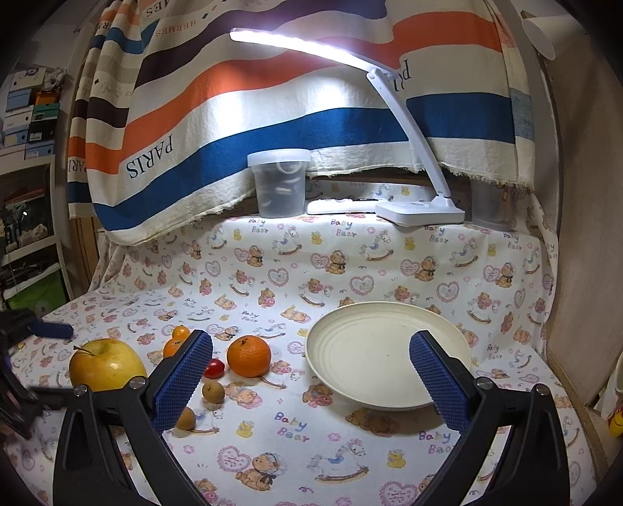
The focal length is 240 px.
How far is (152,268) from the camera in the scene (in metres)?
0.461

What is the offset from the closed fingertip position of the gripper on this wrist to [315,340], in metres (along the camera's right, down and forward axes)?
(0.004, 0.058, 0.152)

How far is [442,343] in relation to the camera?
0.855ft

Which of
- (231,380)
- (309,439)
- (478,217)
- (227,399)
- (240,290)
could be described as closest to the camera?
(309,439)

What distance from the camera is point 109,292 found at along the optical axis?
0.462 metres

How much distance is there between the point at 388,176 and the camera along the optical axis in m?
0.431

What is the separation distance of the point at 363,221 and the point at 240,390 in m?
0.267

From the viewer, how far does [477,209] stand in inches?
11.90

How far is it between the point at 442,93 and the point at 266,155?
269 mm

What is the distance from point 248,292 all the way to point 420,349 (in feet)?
1.132

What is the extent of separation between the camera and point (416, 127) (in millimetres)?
270

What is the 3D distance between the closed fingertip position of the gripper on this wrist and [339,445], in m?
0.121

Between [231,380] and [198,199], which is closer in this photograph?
[231,380]

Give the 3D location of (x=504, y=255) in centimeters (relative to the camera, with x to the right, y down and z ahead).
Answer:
(28.4, -1.1, 26.7)

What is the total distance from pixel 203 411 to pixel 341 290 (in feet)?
0.831

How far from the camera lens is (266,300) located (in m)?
0.391

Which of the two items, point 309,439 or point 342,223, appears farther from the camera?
point 342,223

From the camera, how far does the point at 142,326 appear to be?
31.5cm

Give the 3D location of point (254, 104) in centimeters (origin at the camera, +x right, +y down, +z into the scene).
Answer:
(-10.2, -28.2, 34.9)

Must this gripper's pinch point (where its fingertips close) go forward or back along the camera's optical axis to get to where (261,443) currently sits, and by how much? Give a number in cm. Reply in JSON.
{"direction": "forward", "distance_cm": 2.8}

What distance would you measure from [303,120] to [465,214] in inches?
12.39

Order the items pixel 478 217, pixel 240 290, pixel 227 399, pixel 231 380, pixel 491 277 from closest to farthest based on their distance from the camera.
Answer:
1. pixel 227 399
2. pixel 231 380
3. pixel 491 277
4. pixel 478 217
5. pixel 240 290

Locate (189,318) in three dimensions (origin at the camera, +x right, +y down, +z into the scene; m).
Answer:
(-0.203, 0.092, 0.351)

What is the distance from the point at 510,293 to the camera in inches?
10.27

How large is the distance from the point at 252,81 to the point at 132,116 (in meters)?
0.241

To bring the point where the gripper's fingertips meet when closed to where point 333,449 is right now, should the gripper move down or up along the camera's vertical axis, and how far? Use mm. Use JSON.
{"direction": "down", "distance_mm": 117}

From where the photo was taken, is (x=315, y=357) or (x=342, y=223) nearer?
(x=315, y=357)
